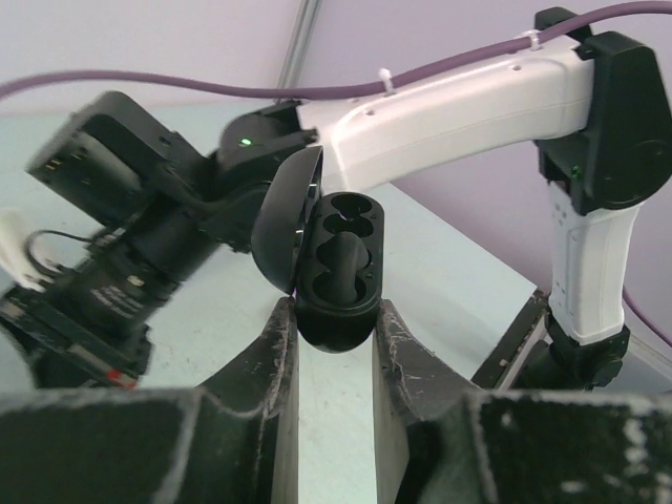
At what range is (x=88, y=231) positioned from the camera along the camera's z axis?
1.739ft

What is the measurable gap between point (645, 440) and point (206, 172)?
0.293 metres

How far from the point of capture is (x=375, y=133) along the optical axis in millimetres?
271

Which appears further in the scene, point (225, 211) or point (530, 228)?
point (530, 228)

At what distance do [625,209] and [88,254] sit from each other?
0.388 m

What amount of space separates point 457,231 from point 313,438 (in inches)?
21.43

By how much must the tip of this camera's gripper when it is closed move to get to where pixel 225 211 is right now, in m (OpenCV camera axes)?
(-0.069, -0.042, 0.123)

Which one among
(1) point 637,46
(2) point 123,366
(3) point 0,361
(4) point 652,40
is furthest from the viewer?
(4) point 652,40

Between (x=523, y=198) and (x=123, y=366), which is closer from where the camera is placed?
(x=123, y=366)

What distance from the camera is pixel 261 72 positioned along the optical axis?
3.212ft

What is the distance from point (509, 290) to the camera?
2.480ft

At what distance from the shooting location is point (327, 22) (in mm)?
941

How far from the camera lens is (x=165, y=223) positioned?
293mm

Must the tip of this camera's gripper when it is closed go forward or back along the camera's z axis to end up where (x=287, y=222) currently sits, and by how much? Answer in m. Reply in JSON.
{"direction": "back", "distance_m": 0.030}

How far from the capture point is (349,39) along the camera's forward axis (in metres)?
0.925

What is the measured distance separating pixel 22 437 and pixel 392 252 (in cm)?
69.6

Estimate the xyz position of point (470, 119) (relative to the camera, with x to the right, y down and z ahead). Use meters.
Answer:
(0.083, -0.082, 0.274)

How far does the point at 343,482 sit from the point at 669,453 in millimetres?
418

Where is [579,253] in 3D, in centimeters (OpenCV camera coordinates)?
(20.8, 0.1, 37.7)

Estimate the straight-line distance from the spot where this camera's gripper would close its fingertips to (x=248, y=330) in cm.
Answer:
36.9

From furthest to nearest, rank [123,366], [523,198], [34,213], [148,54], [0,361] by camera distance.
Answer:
1. [523,198]
2. [148,54]
3. [34,213]
4. [0,361]
5. [123,366]

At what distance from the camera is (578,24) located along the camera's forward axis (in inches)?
11.10

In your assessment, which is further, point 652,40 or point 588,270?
point 652,40

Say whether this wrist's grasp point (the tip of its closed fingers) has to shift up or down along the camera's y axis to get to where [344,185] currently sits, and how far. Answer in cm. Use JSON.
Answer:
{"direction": "up", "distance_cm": 5.9}

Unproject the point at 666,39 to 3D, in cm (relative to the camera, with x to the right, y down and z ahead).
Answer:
(47.6, -30.7, 62.9)

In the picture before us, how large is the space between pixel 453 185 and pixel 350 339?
0.812 meters

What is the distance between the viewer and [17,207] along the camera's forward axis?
521 millimetres
